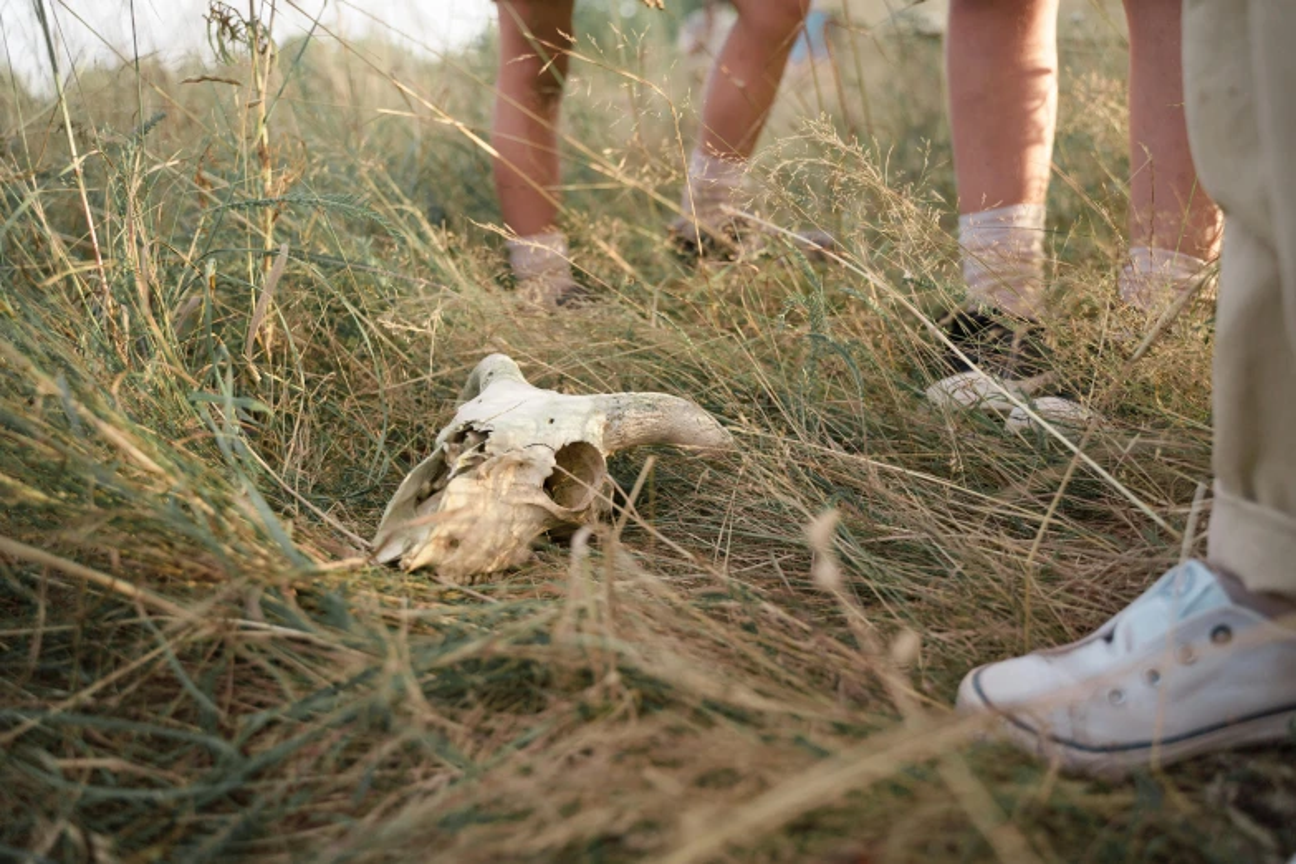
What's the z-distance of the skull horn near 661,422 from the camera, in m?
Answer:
1.26
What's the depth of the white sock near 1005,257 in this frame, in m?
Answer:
1.37
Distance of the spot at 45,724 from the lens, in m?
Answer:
0.95
